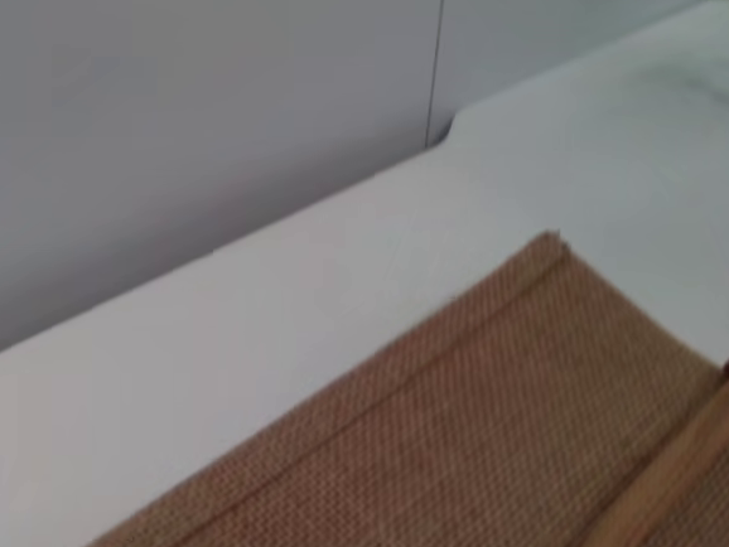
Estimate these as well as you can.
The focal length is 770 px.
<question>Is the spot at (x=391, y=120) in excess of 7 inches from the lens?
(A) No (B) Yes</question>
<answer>B</answer>
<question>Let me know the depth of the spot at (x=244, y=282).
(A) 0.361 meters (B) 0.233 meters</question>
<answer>A</answer>
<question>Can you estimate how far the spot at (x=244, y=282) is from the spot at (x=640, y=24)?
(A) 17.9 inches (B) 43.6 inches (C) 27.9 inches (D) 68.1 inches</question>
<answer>A</answer>
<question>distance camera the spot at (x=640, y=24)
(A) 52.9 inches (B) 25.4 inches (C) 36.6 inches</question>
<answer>B</answer>
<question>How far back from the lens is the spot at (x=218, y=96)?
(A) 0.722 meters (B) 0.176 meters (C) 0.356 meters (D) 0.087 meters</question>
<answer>C</answer>
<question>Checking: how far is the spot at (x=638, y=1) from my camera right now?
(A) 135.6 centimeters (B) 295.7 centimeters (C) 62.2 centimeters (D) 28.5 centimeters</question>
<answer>C</answer>
